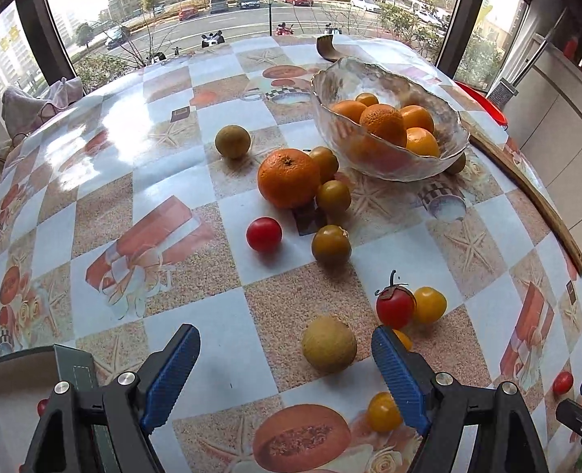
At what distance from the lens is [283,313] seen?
13.3cm

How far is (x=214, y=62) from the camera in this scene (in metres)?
0.27

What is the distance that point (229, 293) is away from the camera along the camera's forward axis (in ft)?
0.45

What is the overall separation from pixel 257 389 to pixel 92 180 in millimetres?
228

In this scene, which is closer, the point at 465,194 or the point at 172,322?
the point at 172,322

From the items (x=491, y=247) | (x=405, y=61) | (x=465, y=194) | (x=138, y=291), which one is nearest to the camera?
(x=138, y=291)

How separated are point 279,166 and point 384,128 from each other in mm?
67

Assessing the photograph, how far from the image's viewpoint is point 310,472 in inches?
3.53

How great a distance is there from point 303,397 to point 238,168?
0.519ft

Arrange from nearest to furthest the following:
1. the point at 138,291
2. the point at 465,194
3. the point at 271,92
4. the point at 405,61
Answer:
the point at 138,291, the point at 465,194, the point at 271,92, the point at 405,61

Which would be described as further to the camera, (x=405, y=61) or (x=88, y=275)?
(x=405, y=61)

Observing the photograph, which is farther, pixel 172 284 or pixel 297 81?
pixel 297 81

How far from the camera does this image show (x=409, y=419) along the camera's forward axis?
0.199 ft

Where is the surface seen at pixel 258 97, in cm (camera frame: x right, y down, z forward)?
(-3.2, -14.3, 22.9)

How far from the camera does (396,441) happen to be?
0.318ft

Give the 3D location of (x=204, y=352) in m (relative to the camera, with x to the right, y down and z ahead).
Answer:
(-0.047, 0.063, 0.121)

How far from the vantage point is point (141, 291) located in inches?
5.32

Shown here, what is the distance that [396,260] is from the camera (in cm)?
15.0

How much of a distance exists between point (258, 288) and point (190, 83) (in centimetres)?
26.7

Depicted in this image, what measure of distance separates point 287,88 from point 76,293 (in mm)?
273

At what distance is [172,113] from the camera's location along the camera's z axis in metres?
0.22

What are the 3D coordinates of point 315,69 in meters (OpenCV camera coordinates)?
(0.032, -0.213, 0.267)

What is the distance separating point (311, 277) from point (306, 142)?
0.11 meters
